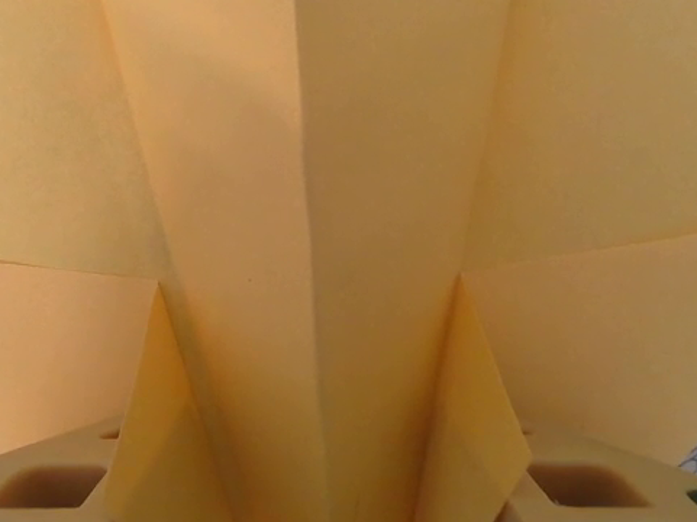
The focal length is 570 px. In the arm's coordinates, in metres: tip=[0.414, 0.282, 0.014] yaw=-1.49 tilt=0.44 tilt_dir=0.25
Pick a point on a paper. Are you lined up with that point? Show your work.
Paper: pixel (310, 93)
Spot straight below the gripper: (315, 430)
Offset right in the image ~ 0.002 m
Offset up in the image ~ 0.049 m
Image right, in the arm's axes = (cos(yaw), sin(yaw)) = (cos(-1.49), sin(-1.49)) = (0.081, -0.997)
Image up, in the arm's axes = (-sin(yaw), cos(yaw)) = (0.997, 0.081)
Move = offset right * image right + offset up * image up = 0.002 * (0.081, -0.997) + 0.049 * (0.997, 0.081) = (0.049, 0.002) m
New position = tip + move = (0.414, 0.282) + (0.049, 0.002) = (0.463, 0.284) m
Length of the move = sqrt(0.049**2 + 0.002**2) = 0.049 m
Lined up (within 0.02 m)? 0.049 >= 0.02, so no
